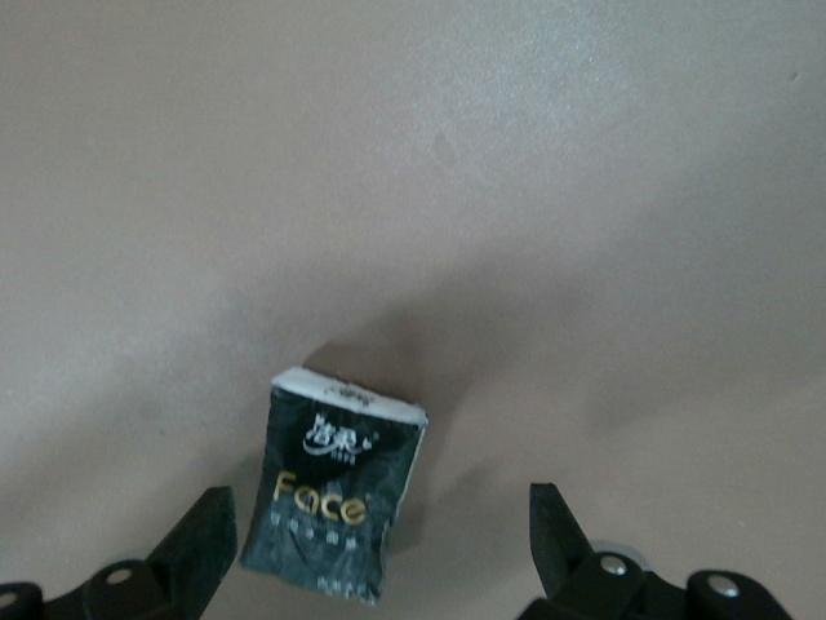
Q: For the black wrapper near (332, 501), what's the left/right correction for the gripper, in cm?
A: Left: 1.7 centimetres
